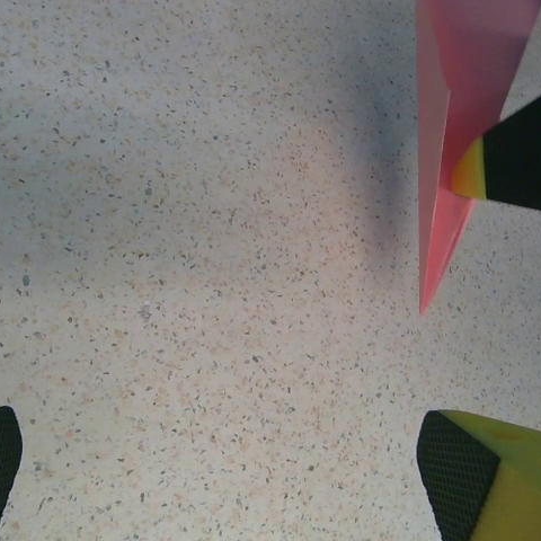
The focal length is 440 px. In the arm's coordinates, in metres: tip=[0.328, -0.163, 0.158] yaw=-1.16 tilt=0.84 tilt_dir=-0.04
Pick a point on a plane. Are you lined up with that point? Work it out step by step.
Plane: pixel (443, 158)
Where the gripper would land, going straight down: (93, 405)
Error right in the picture ≈ 0.183 m
Error up in the picture ≈ 0.144 m
Picture right, in the arm's axes = (cos(yaw), sin(yaw)) = (cos(-1.16), sin(-1.16)) = (0.399, -0.917)
Picture up, in the arm's axes = (-sin(yaw), cos(yaw)) = (0.917, 0.399)
Move = error right × picture right + error up × picture up = 0.183 × (0.399, -0.917) + 0.144 × (0.917, 0.399) = (0.205, -0.110) m
Goal = tip + move = (0.328, -0.163) + (0.205, -0.110) = (0.533, -0.273) m
Length of the move = √(0.205² + (-0.110)²) = 0.233 m
Lined up (within 0.02 m)? 0.233 ≥ 0.02, so no
